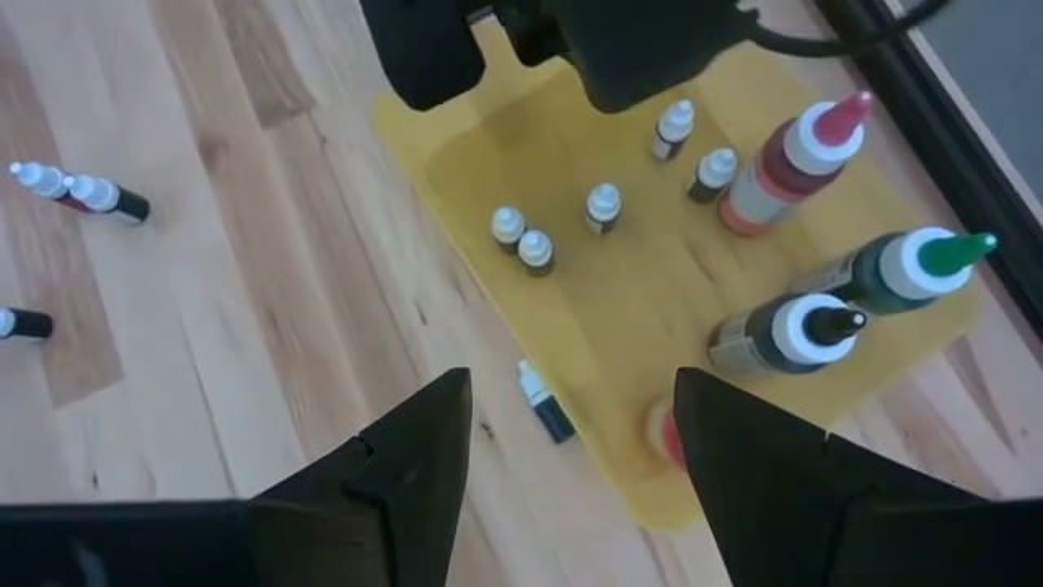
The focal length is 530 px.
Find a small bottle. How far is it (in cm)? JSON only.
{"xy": [906, 269], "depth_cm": 20.9}
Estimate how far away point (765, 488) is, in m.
0.074
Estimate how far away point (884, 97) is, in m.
0.320
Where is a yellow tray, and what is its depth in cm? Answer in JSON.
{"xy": [515, 147], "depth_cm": 32.9}
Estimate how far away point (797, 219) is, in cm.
31.0
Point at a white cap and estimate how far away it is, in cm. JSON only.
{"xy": [603, 201], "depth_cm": 28.2}
